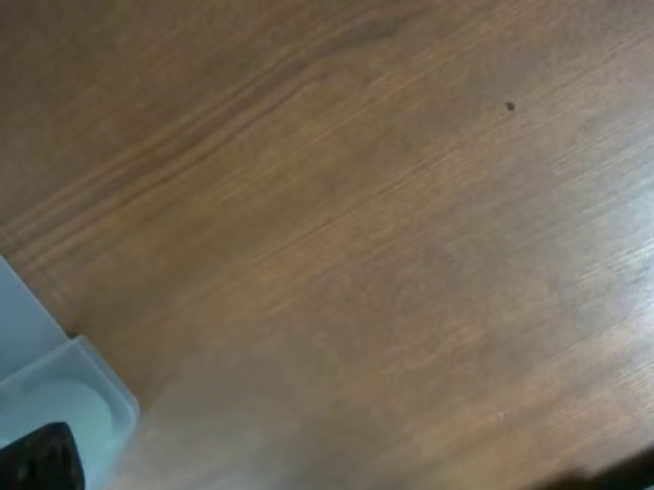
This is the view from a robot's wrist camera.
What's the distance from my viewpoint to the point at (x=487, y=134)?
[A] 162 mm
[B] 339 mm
[B] 339 mm
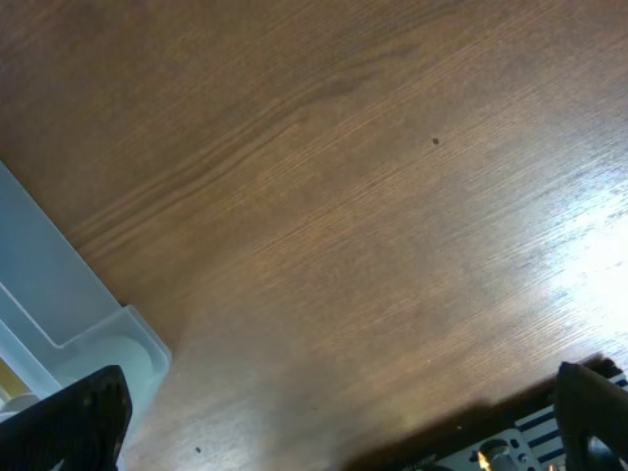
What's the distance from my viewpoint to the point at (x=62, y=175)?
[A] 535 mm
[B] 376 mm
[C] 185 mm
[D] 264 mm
[B] 376 mm
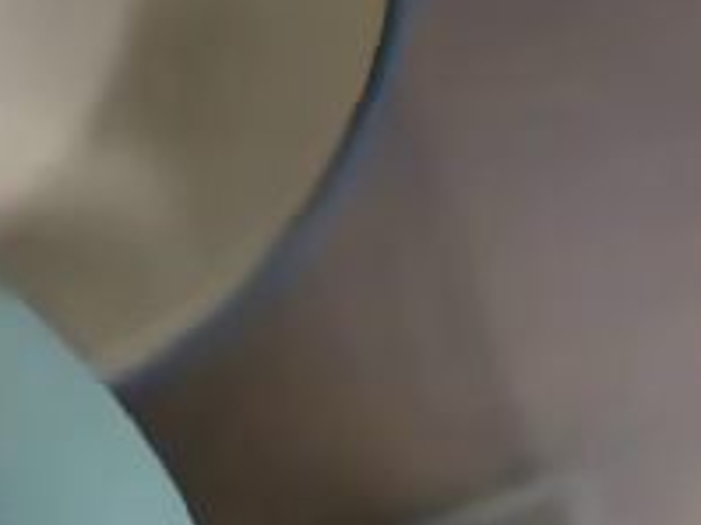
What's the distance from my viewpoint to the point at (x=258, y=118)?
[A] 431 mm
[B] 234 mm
[B] 234 mm
